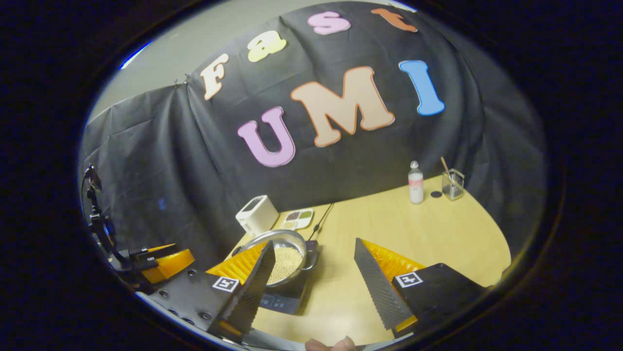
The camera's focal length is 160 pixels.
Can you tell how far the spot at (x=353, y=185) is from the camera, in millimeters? 744 millimeters
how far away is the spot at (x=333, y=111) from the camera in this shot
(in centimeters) 58.5 centimeters
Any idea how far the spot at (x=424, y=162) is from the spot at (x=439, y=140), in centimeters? 14.7 centimeters
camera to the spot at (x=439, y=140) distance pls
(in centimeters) 52.4 centimeters
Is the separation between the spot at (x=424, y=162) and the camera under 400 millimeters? nope
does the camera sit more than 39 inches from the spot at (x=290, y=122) nope
